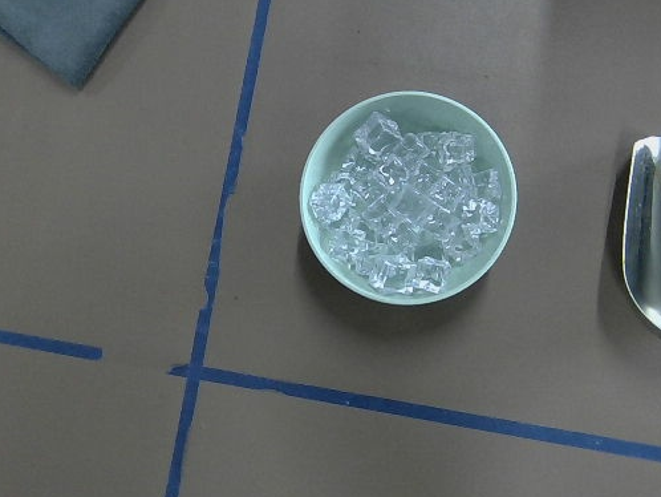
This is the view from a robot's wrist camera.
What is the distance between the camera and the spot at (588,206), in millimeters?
421
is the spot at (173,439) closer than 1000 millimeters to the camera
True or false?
True.
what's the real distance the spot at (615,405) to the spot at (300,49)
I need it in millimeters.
337
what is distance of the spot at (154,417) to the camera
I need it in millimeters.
449
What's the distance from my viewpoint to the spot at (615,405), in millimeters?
406
